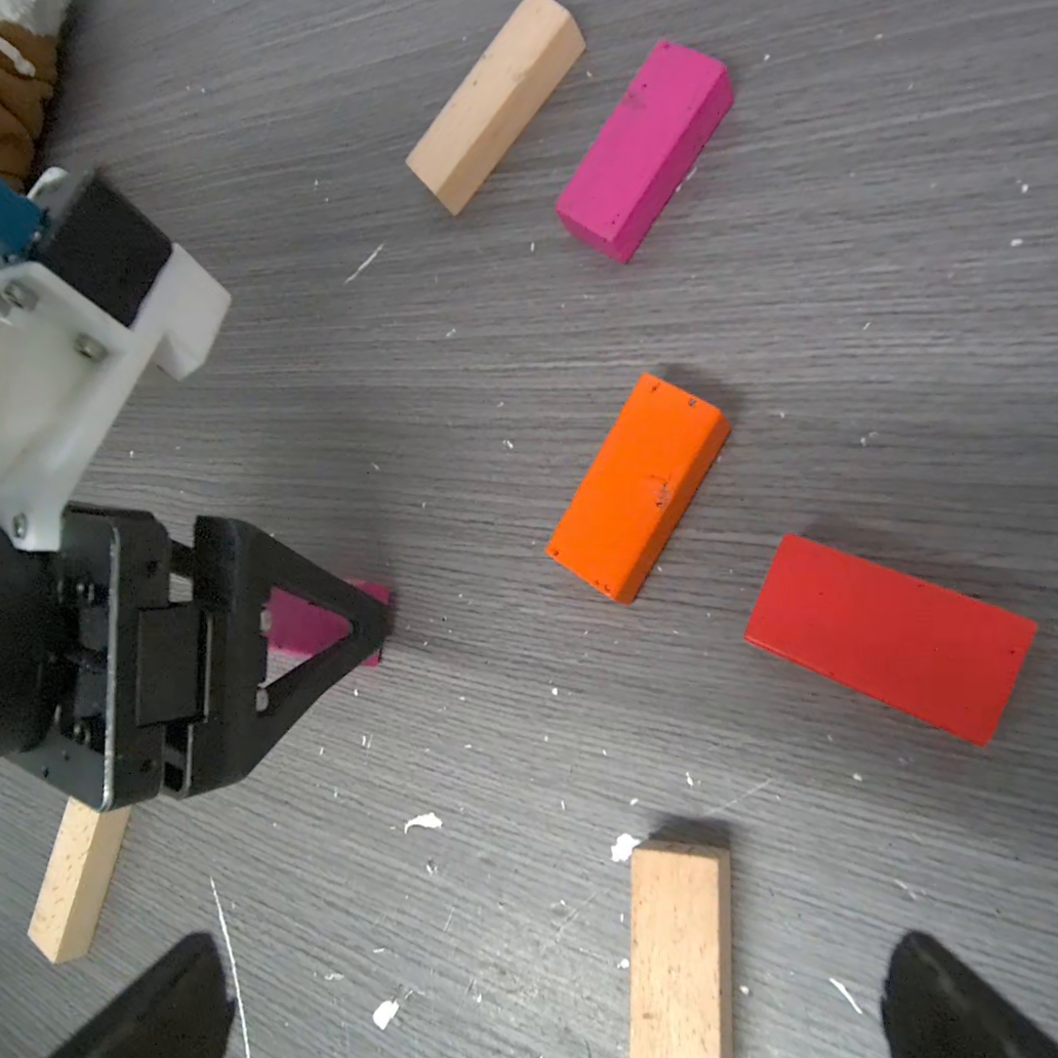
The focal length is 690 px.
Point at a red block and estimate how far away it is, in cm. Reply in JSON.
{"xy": [892, 638], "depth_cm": 16.8}
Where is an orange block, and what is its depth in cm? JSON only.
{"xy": [638, 483], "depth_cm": 20.5}
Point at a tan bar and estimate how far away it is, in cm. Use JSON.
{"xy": [681, 1005], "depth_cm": 17.7}
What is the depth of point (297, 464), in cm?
29.4
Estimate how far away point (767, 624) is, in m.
0.182
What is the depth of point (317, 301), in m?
0.304
